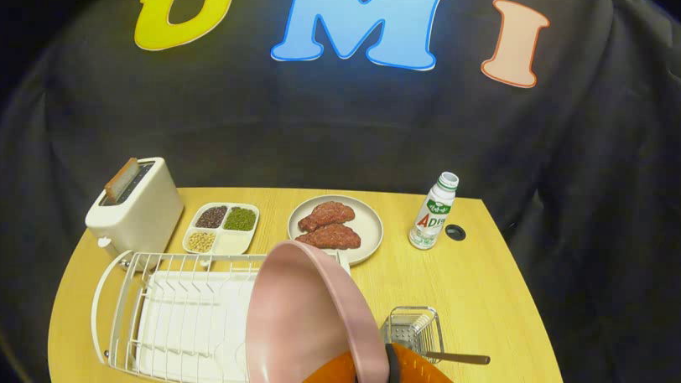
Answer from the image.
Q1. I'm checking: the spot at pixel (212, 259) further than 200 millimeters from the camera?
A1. yep

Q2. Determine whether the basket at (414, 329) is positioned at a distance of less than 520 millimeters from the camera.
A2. yep

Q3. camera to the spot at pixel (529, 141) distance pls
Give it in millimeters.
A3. ~641 millimeters

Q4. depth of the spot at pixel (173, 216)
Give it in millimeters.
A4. ~570 millimeters

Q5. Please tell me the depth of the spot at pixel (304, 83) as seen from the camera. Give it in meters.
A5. ~0.546 meters

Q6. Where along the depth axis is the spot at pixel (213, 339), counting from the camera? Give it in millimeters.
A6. ~361 millimeters

